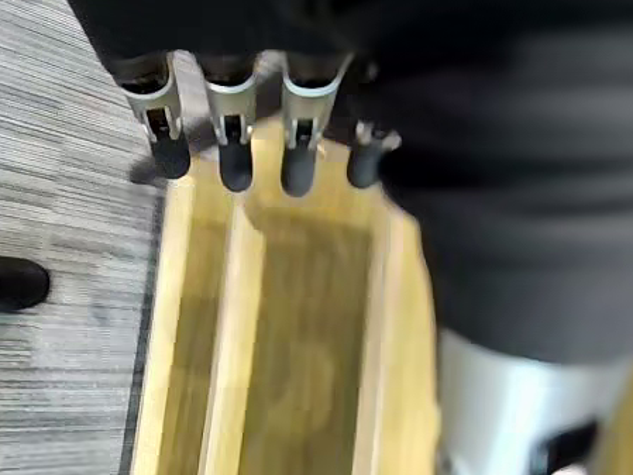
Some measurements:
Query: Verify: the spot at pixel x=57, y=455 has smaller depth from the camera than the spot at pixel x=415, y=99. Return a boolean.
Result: false
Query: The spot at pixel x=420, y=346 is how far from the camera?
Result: approx. 21.7 cm
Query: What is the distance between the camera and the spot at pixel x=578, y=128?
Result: approx. 4.7 cm
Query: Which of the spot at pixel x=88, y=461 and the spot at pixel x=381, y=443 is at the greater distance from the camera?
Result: the spot at pixel x=88, y=461
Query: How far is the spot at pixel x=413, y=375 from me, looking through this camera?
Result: approx. 21.4 cm
